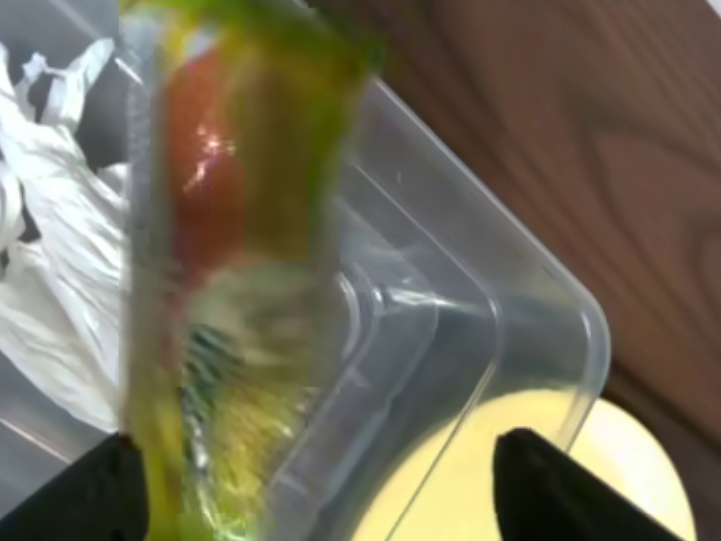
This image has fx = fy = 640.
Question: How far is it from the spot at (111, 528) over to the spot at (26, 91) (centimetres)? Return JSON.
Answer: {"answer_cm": 16.3}

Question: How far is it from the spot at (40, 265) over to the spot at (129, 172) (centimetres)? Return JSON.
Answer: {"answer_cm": 4.1}

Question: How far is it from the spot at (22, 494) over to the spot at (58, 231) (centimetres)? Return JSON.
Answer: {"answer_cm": 8.7}

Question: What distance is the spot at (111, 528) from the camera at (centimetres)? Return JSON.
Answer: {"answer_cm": 8.4}

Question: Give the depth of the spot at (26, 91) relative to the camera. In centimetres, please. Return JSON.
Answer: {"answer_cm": 19.6}

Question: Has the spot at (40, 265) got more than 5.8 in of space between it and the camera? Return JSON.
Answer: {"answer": true}

